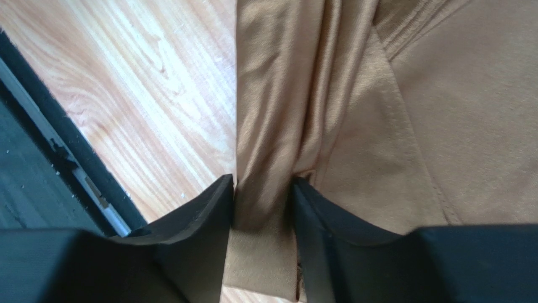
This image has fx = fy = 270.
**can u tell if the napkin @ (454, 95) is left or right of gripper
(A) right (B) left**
A

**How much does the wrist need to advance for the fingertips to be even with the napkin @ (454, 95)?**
1.7 cm

